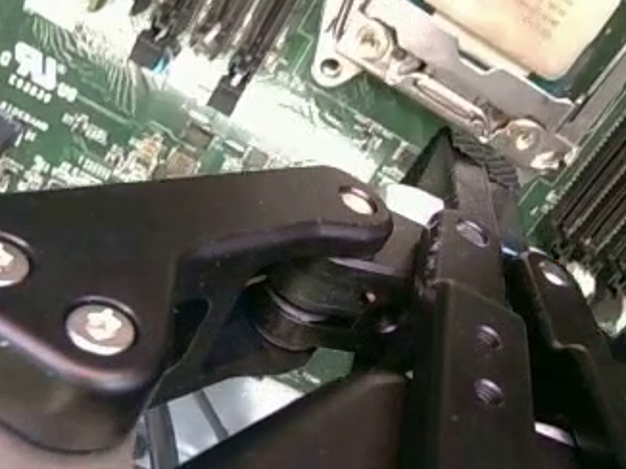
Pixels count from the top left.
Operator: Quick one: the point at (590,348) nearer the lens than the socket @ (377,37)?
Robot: Yes.
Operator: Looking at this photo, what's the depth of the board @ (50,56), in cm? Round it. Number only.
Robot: 21
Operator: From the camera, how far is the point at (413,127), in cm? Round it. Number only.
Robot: 20
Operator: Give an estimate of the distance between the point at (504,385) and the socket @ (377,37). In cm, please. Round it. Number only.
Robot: 12
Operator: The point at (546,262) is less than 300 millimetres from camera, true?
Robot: Yes.
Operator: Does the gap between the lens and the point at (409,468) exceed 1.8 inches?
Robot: Yes.
